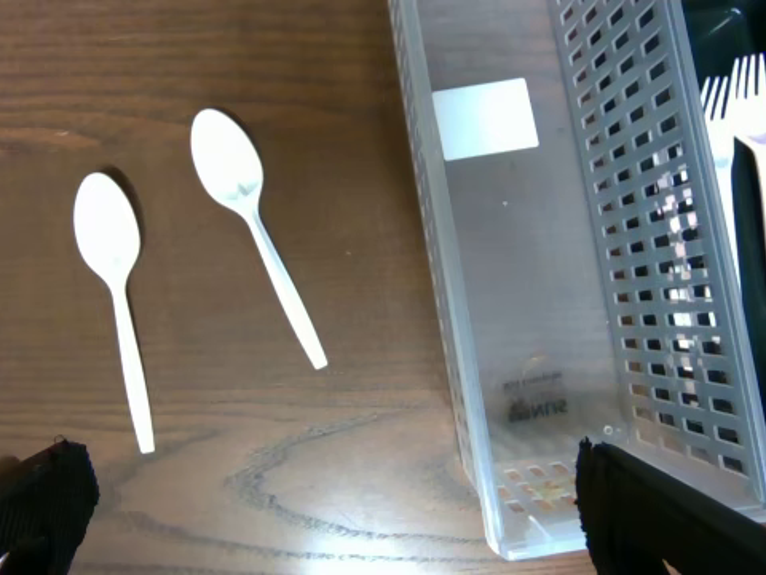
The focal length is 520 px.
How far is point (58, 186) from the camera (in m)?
0.322
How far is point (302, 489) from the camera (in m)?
0.311
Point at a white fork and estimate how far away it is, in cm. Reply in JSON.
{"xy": [749, 112], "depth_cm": 31.3}
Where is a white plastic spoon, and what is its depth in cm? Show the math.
Location: (107, 232)
Edges: (95, 172), (151, 451)
Span in pixels = √((151 − 95)² + (451 − 172)²) = 285 px
Physical span ≈ 17.1 cm
Distance = focal length × physical span ÷ span in pixels = 520 × 17.1 ÷ 285 = 31.2 cm
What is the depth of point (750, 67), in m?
0.314
